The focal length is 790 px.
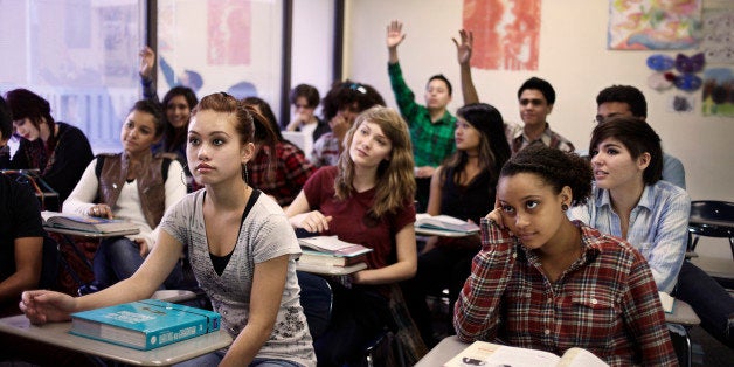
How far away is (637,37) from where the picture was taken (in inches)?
238

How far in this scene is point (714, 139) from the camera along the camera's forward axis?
19.1ft

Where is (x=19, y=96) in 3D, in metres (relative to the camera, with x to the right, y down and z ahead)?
(-1.84, -0.46, 4.19)

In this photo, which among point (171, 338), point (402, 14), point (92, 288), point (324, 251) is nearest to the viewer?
point (171, 338)

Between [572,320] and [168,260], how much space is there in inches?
42.7

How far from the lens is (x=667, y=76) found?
594 cm

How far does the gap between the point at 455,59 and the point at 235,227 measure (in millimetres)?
4939

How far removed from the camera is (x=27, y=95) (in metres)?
4.20

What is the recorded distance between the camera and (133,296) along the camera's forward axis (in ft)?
6.88

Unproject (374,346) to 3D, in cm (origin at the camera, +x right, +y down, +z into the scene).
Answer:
(3, 60, 293)

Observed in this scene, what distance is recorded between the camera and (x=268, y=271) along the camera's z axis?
2064mm

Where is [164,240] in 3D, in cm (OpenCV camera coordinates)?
(-56, 16, 219)

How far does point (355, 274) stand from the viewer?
9.87ft

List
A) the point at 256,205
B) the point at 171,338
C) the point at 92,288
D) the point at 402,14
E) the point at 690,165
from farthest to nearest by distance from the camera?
1. the point at 402,14
2. the point at 690,165
3. the point at 92,288
4. the point at 256,205
5. the point at 171,338

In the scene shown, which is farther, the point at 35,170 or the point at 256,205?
the point at 35,170

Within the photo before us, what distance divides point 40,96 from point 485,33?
3700 mm

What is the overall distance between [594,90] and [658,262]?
11.7ft

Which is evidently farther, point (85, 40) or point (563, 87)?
point (563, 87)

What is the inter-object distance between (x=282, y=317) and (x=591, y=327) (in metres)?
0.81

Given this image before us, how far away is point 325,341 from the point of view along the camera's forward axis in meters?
2.76

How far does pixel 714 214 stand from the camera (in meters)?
4.64

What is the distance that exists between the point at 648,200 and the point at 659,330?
1.15m

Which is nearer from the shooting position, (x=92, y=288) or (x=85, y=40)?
(x=92, y=288)
